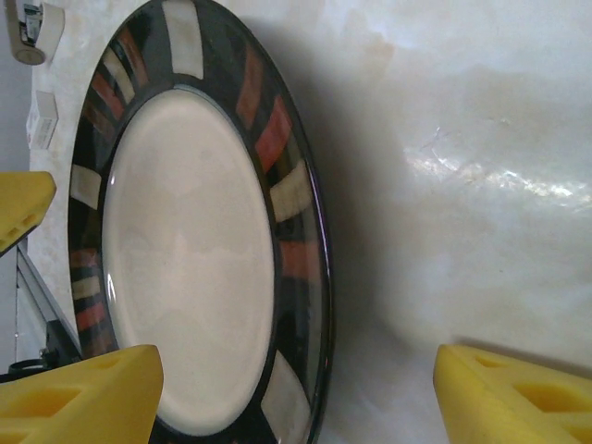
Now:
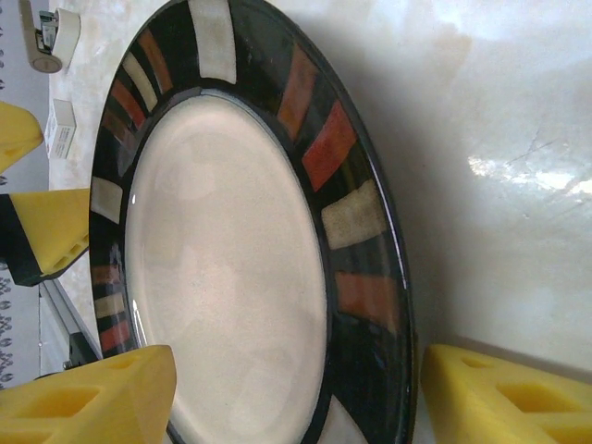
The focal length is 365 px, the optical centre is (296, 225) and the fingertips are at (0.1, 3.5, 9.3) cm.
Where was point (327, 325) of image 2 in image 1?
[273, 291]
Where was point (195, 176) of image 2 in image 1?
[167, 162]
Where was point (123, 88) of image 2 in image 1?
[103, 81]
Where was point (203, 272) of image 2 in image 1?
[174, 252]
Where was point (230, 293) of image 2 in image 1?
[196, 270]
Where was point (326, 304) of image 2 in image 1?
[273, 273]
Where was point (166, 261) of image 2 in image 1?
[141, 243]
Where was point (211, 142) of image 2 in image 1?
[182, 132]
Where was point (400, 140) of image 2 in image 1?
[339, 131]
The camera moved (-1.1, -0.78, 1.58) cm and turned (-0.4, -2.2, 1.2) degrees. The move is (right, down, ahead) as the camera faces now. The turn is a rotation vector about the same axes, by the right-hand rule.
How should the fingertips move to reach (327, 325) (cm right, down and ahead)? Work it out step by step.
Match in image 1: (273, 291)
Lens distortion: small
Corrected for the turn = (273, 291) rotated by (0.4, 2.2, -1.2) degrees = (288, 289)
Parallax in x = 288 - 327 = -39 px
Pixels from centre = 288 - 296 = -8 px
Depth = (focal length × move right - pixels from centre × move ahead) / parallax = (365 × (-1.1) - (-8) × 1.58) / (-39) = (-401.5 - (-12.64)) / (-39) = -388.86 / (-39) = 10.0 cm
Right of the camera = (x - centre x) × depth / focal length = (327 - 296) × 10.0 / 365 = 0.8 cm
Down from the camera = (y - centre y) × depth / focal length = (325 - 225) × 10.0 / 365 = 2.7 cm
Offset = (right, down, depth) - fingertips = (0.8, 2.7, 10.0) - (0.1, 3.5, 9.3) = (0.7, -0.8, 0.7) cm
Between the fingers? maybe
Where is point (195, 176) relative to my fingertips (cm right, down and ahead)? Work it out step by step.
Match in image 1: (167, 162)
Lens distortion: small
Corrected for the turn = (167, 162) rotated by (0.4, 2.2, -1.2) degrees = (181, 163)
Parallax in x = 181 - 195 = -14 px
Pixels from centre = 181 - 296 = -115 px
Depth = (focal length × move right - pixels from centre × move ahead) / parallax = (365 × (-1.1) - (-115) × 1.58) / (-14) = (-401.5 - (-181.7)) / (-14) = -219.8 / (-14) = 15.7 cm
Right of the camera = (x - centre x) × depth / focal length = (195 - 296) × 15.7 / 365 = -4.3 cm
Down from the camera = (y - centre y) × depth / focal length = (176 - 225) × 15.7 / 365 = -2.1 cm
Offset = (right, down, depth) - fingertips = (-4.3, -2.1, 15.7) - (0.1, 3.5, 9.3) = (-4.4, -5.6, 6.4) cm
Between the fingers? no
